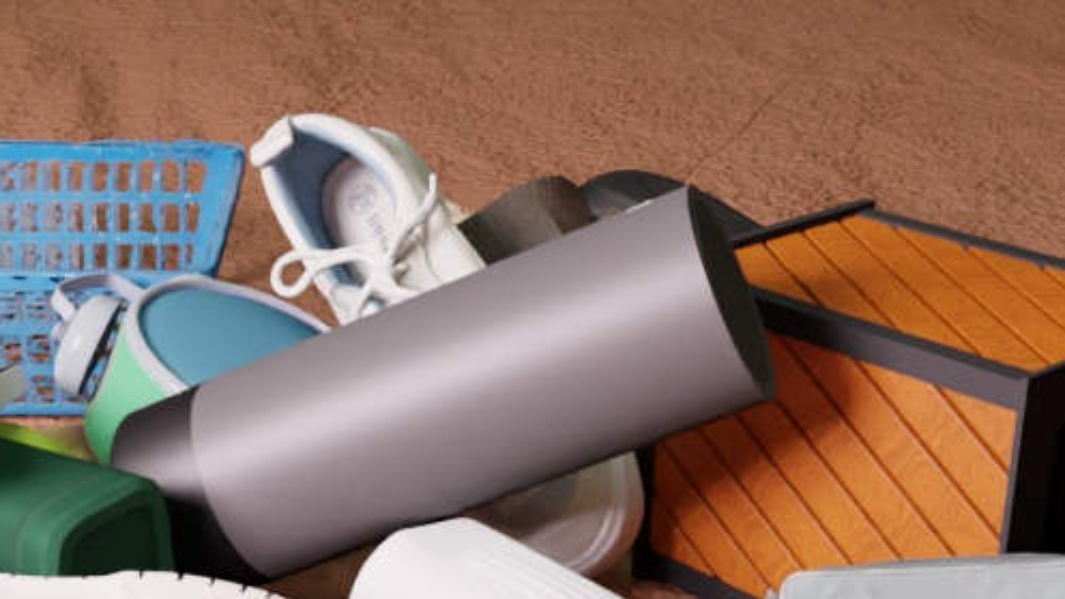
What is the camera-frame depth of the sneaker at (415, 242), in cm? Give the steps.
Opposite edges: (263, 133), (633, 541)
Real span across the line of sight ≈ 23.0 cm
Span in pixels = √((633 − 263)² + (541 − 133)²) = 551 px
Focal length ≈ 1970 px
Depth = focal length × real span ÷ span in pixels = 1970 × 23.0 ÷ 551 = 82.2 cm
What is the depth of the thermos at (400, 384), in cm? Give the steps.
Opposite edges: (173, 522), (749, 287)
Real span across the line of sight ≈ 23.2 cm
Span in pixels = √((749 − 173)² + (522 − 287)²) = 622 px
Depth = focal length × real span ÷ span in pixels = 1970 × 23.2 ÷ 622 = 73.5 cm
